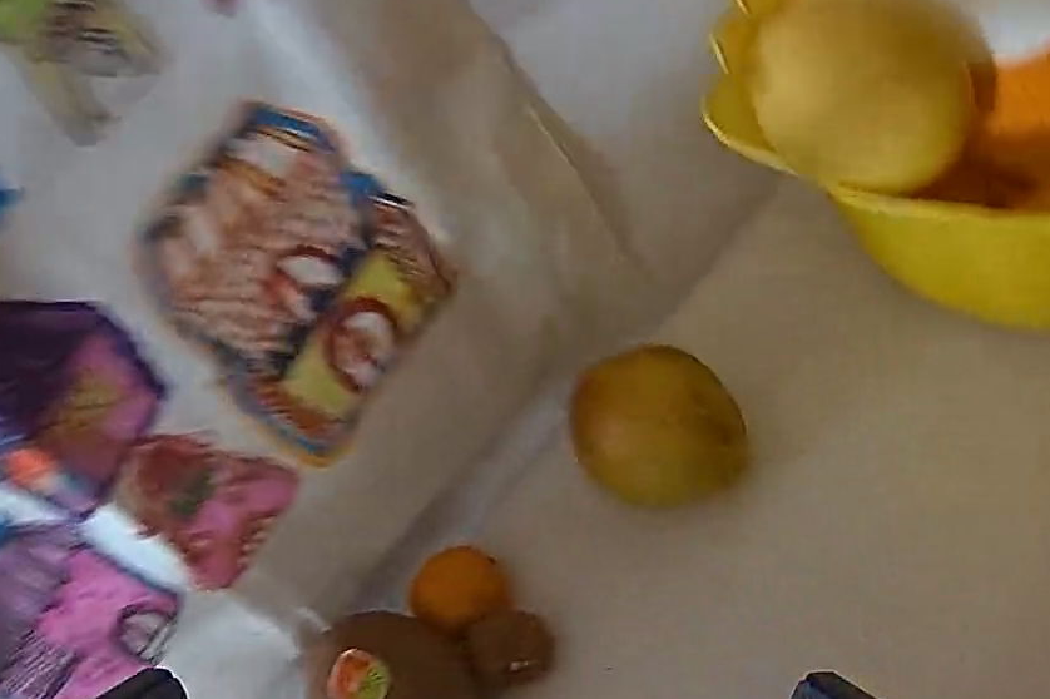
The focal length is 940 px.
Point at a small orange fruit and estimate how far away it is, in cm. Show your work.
Pixel: (460, 586)
Endpoints: (410, 612), (504, 567)
Apparent span = √((504 - 410)² + (612 - 567)²) = 104 px
Actual span ≈ 3.7 cm
Depth = focal length · actual span / apparent span = 940 · 3.7 / 104 = 33.4 cm
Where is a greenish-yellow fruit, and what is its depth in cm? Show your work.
Pixel: (660, 424)
Endpoints: (574, 450), (738, 405)
Apparent span = √((738 - 574)² + (450 - 405)²) = 170 px
Actual span ≈ 5.6 cm
Depth = focal length · actual span / apparent span = 940 · 5.6 / 170 = 31.0 cm
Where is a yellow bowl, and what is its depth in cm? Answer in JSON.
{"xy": [1043, 246], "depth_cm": 20.8}
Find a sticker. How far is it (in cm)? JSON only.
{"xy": [358, 679], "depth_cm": 29.6}
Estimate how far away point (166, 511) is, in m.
0.282
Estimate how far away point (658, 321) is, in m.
0.369
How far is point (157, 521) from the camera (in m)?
0.282
